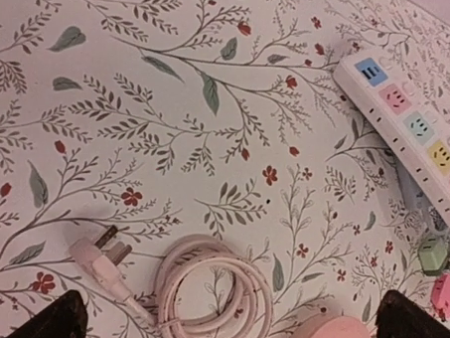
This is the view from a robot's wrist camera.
Query: If the photo were rotated 90 degrees clockwise, which would be further left: the white power strip or the plug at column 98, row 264?
Result: The plug
Query: Sweeping your eyes across from the right edge, would the white power strip be seen before or after the midpoint?
Result: Before
Query: To shift a digital zoom from framing the plug to framing the white power strip, which horizontal direction must the view pan in the image, right or left?
Result: Right
Query: Suppose the picture is shown in a mirror. Does the plug then appear on the left?
Result: No
Query: If a cord tied at the lens exactly reached the plug, would it be too short for the white power strip?
Result: Yes
Query: Is it correct to say that the plug sits nearer to the camera than the white power strip?
Result: Yes
